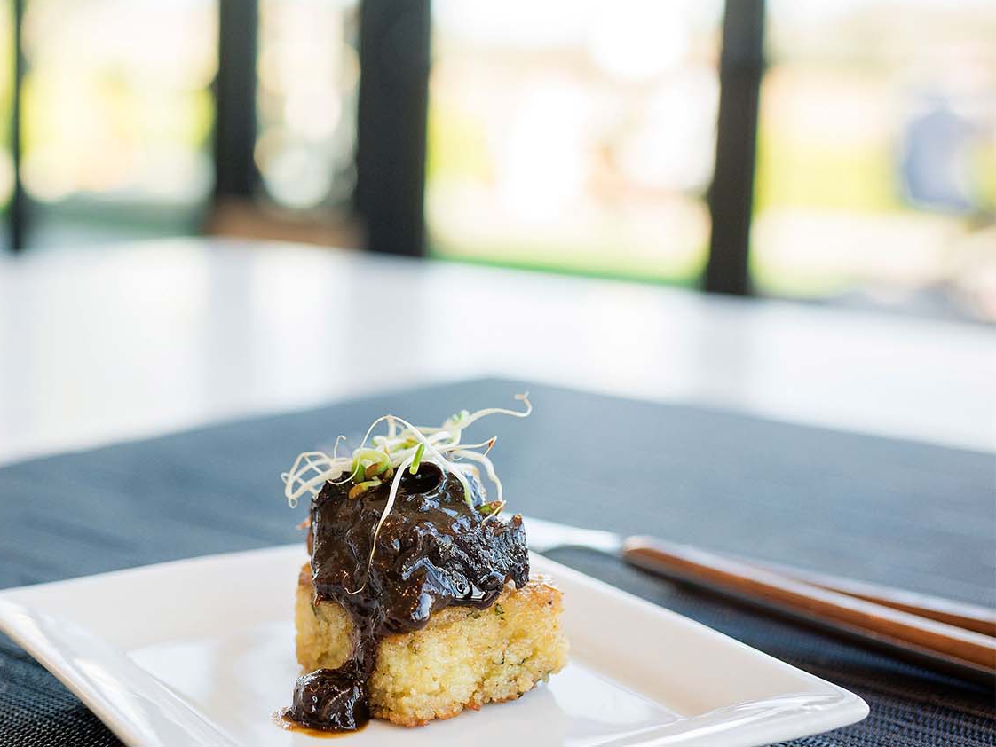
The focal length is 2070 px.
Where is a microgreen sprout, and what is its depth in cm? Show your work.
Position in the image: (402, 459)
Edges: (282, 478), (533, 409)
Apparent span = sqrt((533 - 282)**2 + (478 - 409)**2) = 260 px
Physical span ~ 5.4 cm
Distance from the camera = focal length * physical span / apparent span = 2070 * 5.4 / 260 = 43.0 cm
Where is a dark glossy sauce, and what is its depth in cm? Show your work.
Position in the image: (397, 576)
Edges: (285, 717), (474, 491)
Apparent span = sqrt((474 - 285)**2 + (717 - 491)**2) = 295 px
Physical span ~ 5.8 cm
Distance from the camera = focal length * physical span / apparent span = 2070 * 5.8 / 295 = 40.7 cm
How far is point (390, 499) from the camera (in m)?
0.412
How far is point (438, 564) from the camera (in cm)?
40.7
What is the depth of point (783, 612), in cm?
46.3
